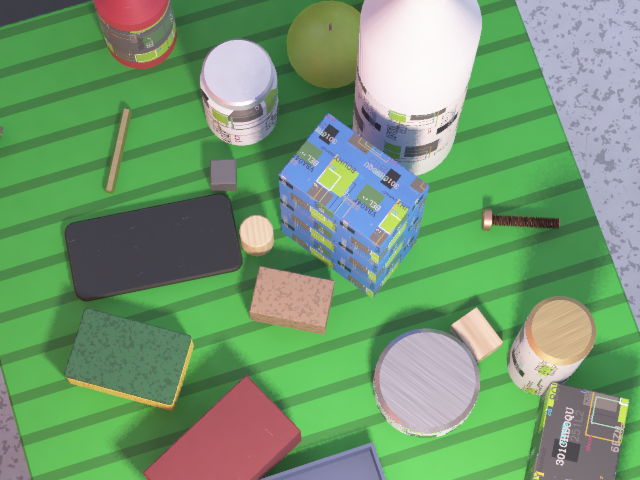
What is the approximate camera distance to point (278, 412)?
133.4 cm

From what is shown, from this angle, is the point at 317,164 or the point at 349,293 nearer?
the point at 317,164

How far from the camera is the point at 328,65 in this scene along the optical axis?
140.9 centimetres

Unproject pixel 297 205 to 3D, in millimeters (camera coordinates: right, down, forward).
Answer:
(-17, -27, 1317)

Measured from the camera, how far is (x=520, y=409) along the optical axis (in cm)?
139.1

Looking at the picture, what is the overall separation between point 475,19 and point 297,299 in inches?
11.49

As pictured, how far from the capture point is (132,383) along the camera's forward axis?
53.61 inches

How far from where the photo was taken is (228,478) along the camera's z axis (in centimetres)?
132.0

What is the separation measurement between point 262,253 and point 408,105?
214 millimetres

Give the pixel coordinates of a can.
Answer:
(426, 383)

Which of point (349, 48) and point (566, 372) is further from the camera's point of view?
point (349, 48)

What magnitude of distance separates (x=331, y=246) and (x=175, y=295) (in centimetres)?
14.8

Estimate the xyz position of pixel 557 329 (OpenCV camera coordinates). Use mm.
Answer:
(177, 67, 1272)

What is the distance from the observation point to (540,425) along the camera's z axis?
52.69 inches

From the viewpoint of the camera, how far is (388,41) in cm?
120.6

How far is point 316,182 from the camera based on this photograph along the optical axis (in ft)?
4.17

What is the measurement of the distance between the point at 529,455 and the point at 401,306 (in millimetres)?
161

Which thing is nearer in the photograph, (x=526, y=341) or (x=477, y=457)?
(x=526, y=341)
